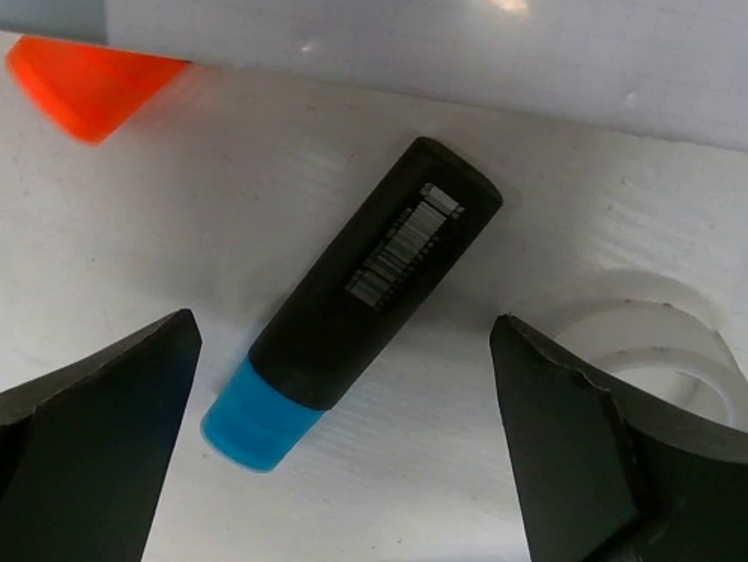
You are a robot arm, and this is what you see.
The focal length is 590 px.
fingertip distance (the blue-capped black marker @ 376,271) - 2 centimetres
